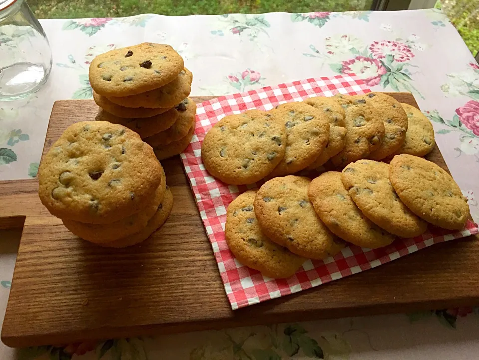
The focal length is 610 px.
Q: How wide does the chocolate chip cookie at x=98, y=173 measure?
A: About 7.8 cm, judging by the image.
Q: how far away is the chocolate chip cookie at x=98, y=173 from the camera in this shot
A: The depth is 39.2 cm.
